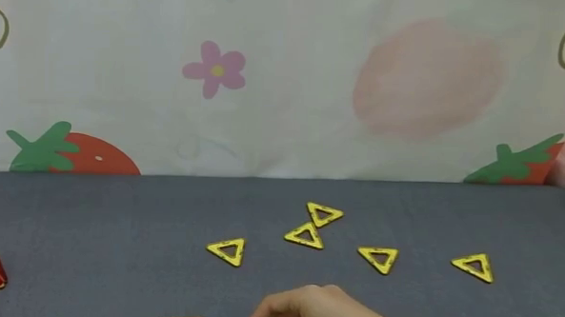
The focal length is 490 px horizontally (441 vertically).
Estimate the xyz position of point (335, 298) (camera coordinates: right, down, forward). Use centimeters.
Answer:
(4.4, 12.7, 39.8)

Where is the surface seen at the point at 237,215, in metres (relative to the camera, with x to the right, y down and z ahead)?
(-0.055, 0.077, 0.595)

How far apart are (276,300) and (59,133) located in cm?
35.2

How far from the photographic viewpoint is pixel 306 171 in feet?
2.190

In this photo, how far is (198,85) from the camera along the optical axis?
56.5cm

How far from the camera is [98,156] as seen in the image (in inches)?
23.75

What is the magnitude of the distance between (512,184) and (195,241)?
46.1 cm

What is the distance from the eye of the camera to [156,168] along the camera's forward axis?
2.057ft

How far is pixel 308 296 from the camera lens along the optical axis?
1.309 ft

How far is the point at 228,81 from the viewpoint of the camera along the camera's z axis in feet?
1.865

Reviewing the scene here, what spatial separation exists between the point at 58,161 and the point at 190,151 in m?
0.171

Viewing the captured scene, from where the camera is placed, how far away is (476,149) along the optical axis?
0.672 meters

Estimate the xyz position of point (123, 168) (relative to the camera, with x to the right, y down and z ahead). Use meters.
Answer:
(-0.207, 0.012, 0.621)

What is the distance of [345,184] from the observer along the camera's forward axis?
2.221 feet

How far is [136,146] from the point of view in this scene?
60.2 cm
